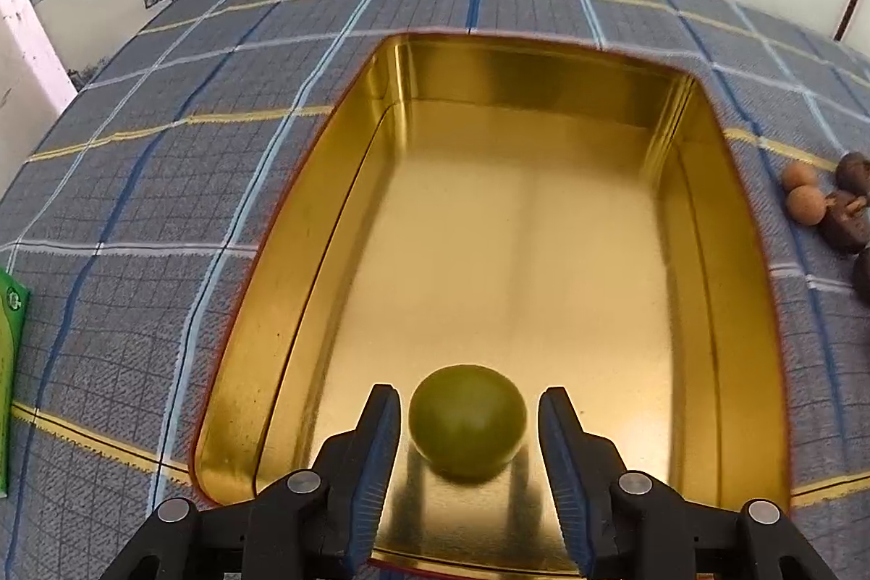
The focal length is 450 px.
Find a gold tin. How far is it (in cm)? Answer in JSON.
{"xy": [719, 255], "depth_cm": 17.7}
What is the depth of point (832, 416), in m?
0.14
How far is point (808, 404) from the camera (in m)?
0.14
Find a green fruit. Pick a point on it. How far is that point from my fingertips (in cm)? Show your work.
Where the fingertips would meet: pixel (465, 397), depth ~ 13.1 cm
Green fruit: pixel (469, 420), depth ~ 12.6 cm
Ahead = object depth - fingertip depth = 12.6 - 13.1 = -0.5 cm
Right of the fingertips ~ 0.1 cm
Down from the fingertips ~ 0.6 cm
Total distance = sqrt(ahead**2 + right**2 + down**2) = sqrt((-0.5)**2 + 0.1**2 + 0.6**2) = 0.8 cm
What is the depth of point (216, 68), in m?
0.30
